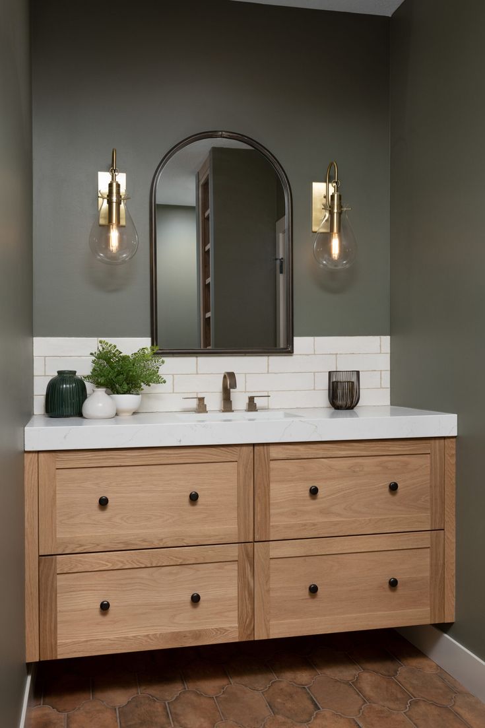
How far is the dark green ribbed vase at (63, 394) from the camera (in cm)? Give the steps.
Edge pixels: (66, 370), (66, 418)
Real size ≈ 17.8 cm
Size in the image = 418 − 370 = 48 px
Focal length ≈ 630 px
Distance from the camera = focal length × real size / size in the image = 630 × 17.8 / 48 = 233.6 cm
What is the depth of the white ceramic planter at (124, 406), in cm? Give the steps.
Edge pixels: (110, 396), (141, 396)
Real size ≈ 11.6 cm
Size in the image = 141 − 110 = 31 px
Distance from the camera = focal length × real size / size in the image = 630 × 11.6 / 31 = 235.7 cm
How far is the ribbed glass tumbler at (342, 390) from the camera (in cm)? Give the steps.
Edge pixels: (343, 370), (343, 410)
Real size ≈ 16.6 cm
Size in the image = 410 − 370 = 40 px
Distance from the camera = focal length × real size / size in the image = 630 × 16.6 / 40 = 261.4 cm
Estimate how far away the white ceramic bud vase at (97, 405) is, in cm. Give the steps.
Edge pixels: (82, 408), (116, 408)
Real size ≈ 12.4 cm
Size in the image = 116 − 82 = 34 px
Distance from the camera = focal length × real size / size in the image = 630 × 12.4 / 34 = 229.8 cm
